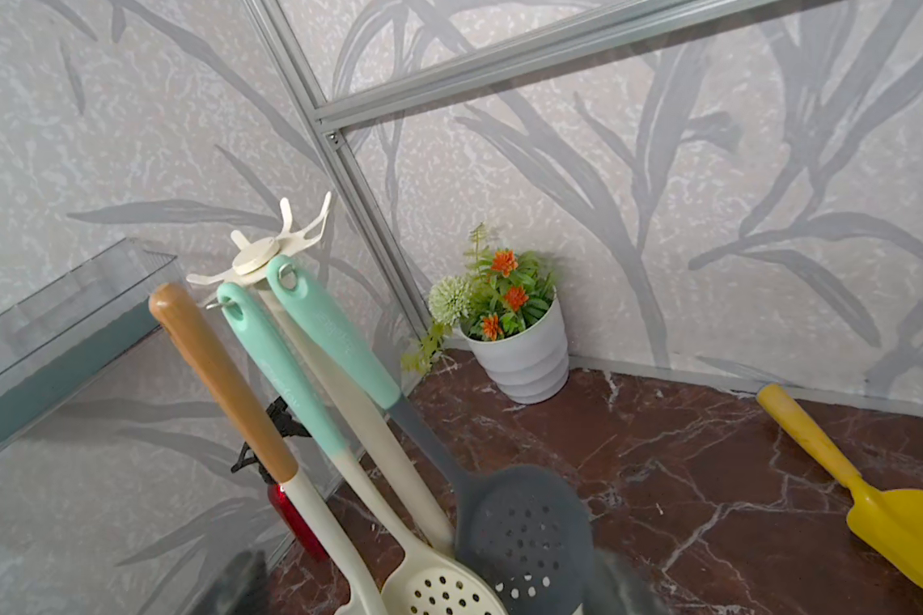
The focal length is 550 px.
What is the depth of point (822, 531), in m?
0.446
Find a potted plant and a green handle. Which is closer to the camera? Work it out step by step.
Potted plant: pixel (500, 303), depth ~ 65.2 cm
Green handle: pixel (311, 306), depth ~ 27.3 cm
Depths: 27.3 < 65.2
Closer to the camera: green handle
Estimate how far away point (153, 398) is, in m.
0.657
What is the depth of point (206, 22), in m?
0.700
